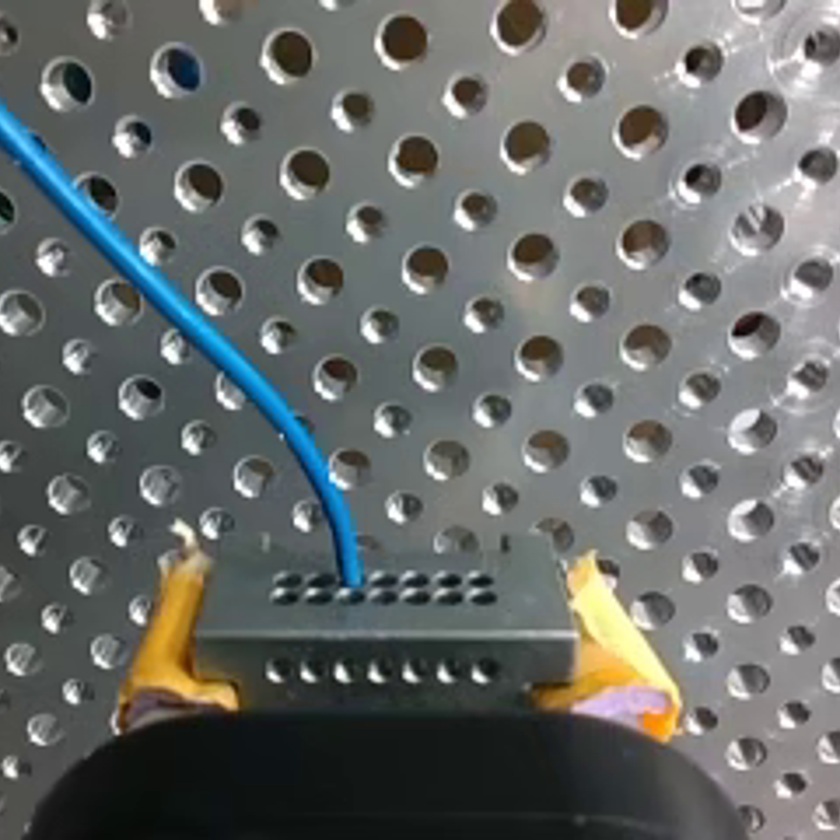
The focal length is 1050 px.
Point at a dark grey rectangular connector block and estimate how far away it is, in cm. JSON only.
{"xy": [453, 635], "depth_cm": 11.2}
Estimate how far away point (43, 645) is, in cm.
23.9
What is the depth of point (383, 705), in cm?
11.5
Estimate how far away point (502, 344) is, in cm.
20.5
